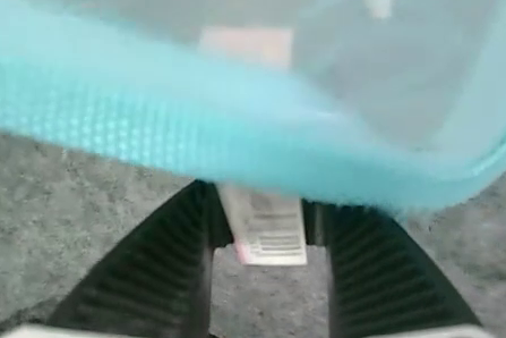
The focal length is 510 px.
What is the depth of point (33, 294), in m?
0.247
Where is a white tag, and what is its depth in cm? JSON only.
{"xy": [267, 222], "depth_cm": 11.5}
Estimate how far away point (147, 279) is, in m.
0.088
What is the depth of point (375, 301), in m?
0.088
